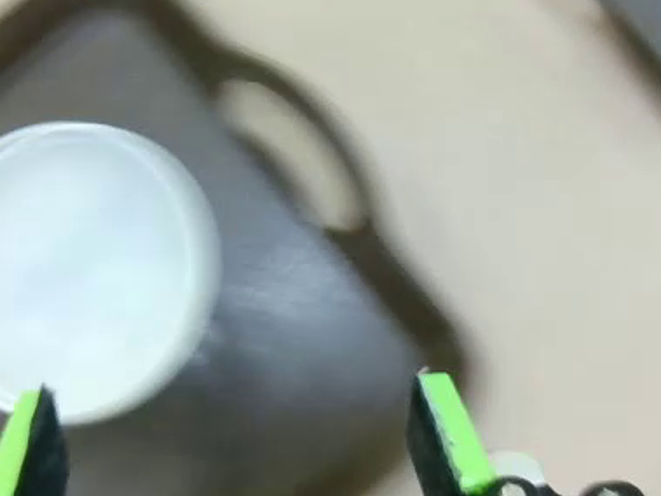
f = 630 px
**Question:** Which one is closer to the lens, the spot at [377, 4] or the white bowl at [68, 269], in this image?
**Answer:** the white bowl at [68, 269]

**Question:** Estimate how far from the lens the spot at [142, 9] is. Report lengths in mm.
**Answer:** ~286 mm

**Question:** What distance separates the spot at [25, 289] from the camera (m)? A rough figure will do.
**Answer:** ~0.25 m

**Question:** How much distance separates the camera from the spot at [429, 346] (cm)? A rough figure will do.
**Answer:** ~29 cm

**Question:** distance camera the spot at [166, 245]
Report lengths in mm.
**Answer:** ~246 mm

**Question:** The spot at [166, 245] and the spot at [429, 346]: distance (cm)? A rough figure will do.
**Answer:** ~13 cm

